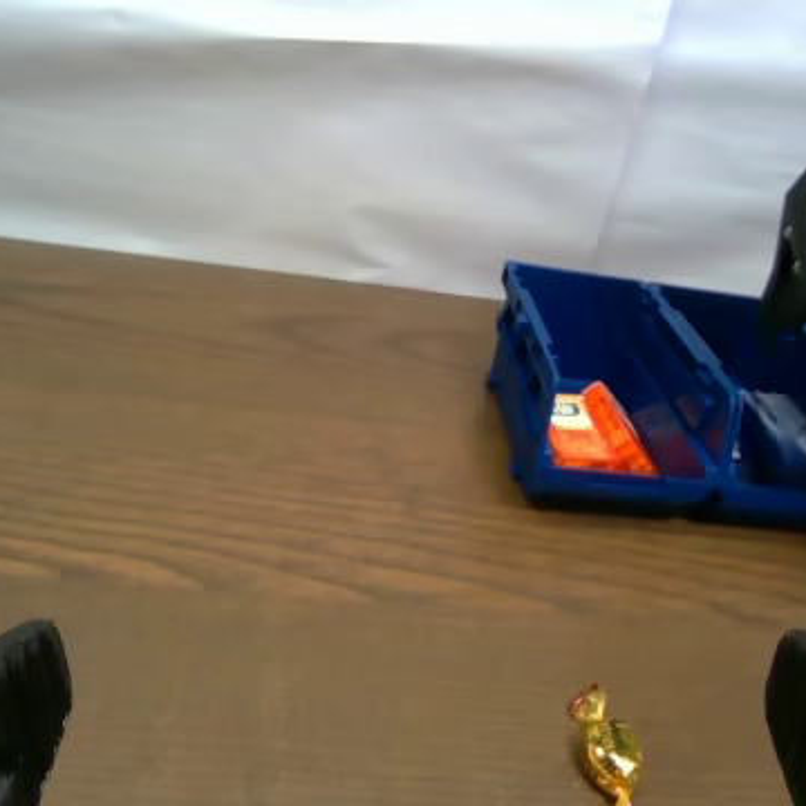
Must the end effector translate rightward to align with the gold-wrapped candy at (610, 753)?
Yes
Where does the gold-wrapped candy at (610, 753) lie vertically with respect to the gripper's line of approach, according to the wrist camera? Answer in a sentence.
In the tool frame, the up-or-down offset from the tool line to the gold-wrapped candy at (610, 753) is 160 millimeters down.
How far does the hand have to reach forward to get level with the gold-wrapped candy at (610, 753)? Answer in a sentence.
In the pointing direction, the distance still to close between the jaws and the gold-wrapped candy at (610, 753) is 115 millimeters.
